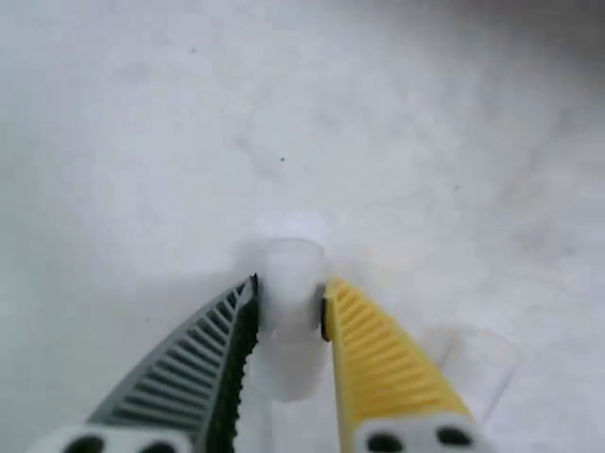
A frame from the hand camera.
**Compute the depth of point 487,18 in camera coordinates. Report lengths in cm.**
Its depth is about 9.9 cm.

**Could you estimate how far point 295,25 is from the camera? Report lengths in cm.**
Looks like 10.2 cm.

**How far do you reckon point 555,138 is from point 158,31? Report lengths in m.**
~0.103 m

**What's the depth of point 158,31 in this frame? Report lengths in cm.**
Looks like 10.4 cm.

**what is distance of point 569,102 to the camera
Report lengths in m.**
The camera is 0.106 m from point 569,102.

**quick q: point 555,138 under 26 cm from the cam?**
yes

